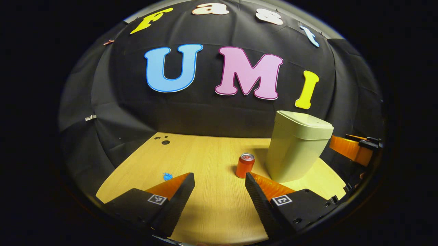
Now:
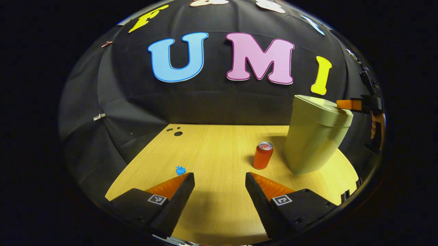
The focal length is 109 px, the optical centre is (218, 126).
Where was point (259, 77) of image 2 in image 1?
[245, 92]
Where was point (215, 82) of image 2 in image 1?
[203, 95]
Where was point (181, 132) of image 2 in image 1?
[168, 141]
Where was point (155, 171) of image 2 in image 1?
[143, 177]
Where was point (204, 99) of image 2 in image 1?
[192, 111]
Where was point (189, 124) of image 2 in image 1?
[176, 133]
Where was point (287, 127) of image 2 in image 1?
[269, 140]
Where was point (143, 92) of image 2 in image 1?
[135, 98]
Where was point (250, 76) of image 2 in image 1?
[237, 91]
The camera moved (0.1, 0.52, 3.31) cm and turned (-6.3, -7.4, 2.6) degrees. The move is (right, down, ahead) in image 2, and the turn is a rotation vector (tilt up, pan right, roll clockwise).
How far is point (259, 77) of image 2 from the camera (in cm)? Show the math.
Same point in image 1: (245, 92)
Lens distortion: too large to triangulate
Depth by eye: about 46.9 cm
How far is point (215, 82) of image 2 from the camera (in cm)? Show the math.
Same point in image 1: (203, 95)
Lens distortion: too large to triangulate
Depth by eye: about 52.1 cm
